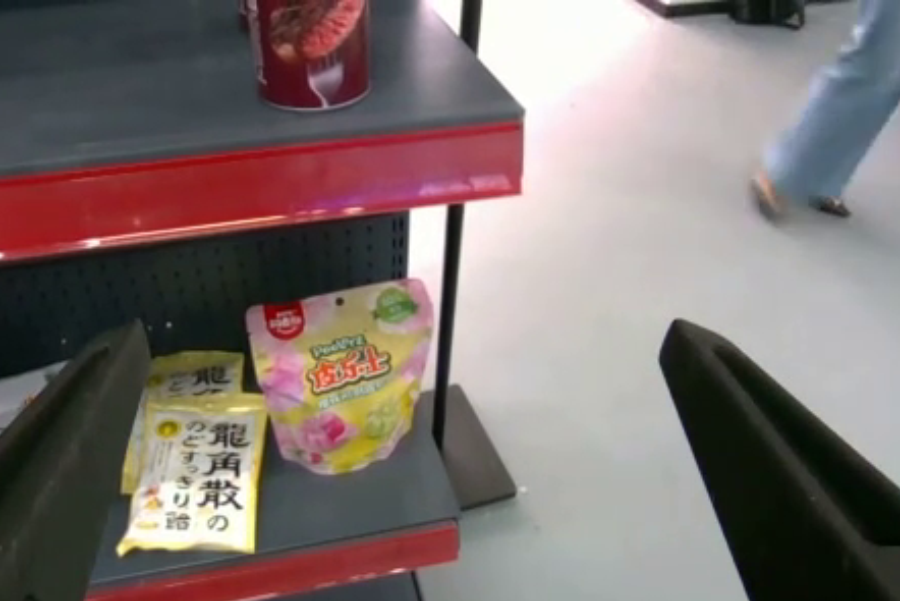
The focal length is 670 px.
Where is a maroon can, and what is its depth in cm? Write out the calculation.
Location: (308, 31)
Edge pixels: (255, 55), (367, 55)
Size in pixels = 367 - 255 = 112 px
Actual size ≈ 6.1 cm
Depth = focal length × actual size / size in pixels = 670 × 6.1 / 112 = 36.5 cm
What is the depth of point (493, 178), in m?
0.378
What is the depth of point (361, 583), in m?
1.081
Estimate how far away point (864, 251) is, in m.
1.915
